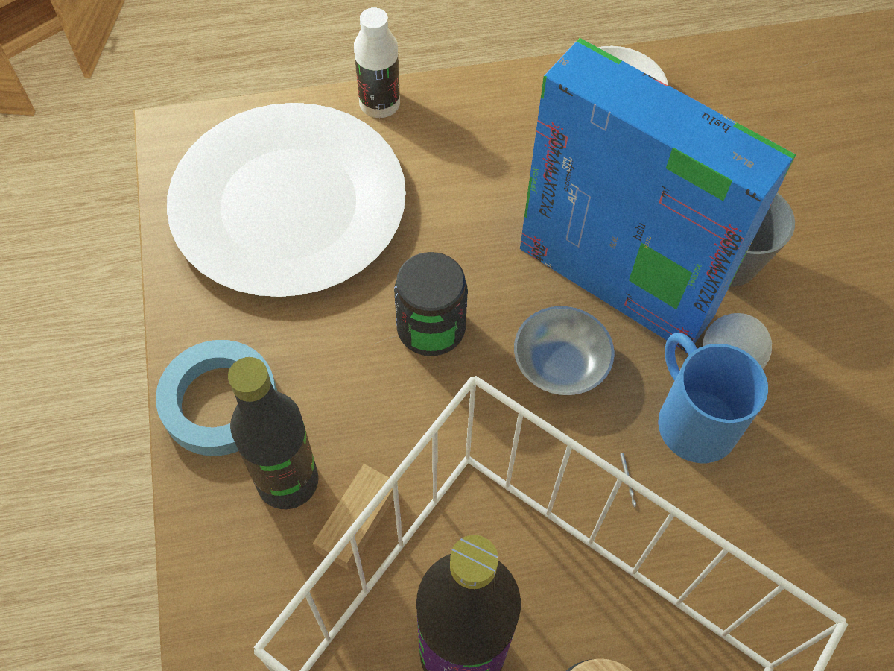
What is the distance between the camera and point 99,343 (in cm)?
196.4

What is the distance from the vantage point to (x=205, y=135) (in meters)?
1.132

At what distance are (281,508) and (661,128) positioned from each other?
489 millimetres

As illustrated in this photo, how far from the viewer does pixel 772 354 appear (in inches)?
40.47

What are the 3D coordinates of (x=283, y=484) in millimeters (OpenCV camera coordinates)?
(-146, 134, 885)

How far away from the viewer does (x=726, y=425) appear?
0.887 meters

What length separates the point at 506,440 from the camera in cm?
97.9

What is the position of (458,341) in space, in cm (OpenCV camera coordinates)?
(1.2, 0.7, 101.8)

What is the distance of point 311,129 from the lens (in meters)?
1.148

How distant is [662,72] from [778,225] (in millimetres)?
256

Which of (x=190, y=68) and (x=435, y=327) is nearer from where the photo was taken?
(x=435, y=327)

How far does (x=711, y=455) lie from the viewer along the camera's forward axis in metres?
0.951

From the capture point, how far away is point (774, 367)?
1.021 meters

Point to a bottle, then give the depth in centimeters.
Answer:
(467,609), 66.8 centimeters

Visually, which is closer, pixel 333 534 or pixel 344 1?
pixel 333 534

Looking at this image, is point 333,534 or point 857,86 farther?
point 857,86

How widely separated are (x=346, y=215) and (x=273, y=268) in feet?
0.339

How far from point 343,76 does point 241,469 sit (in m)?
1.527
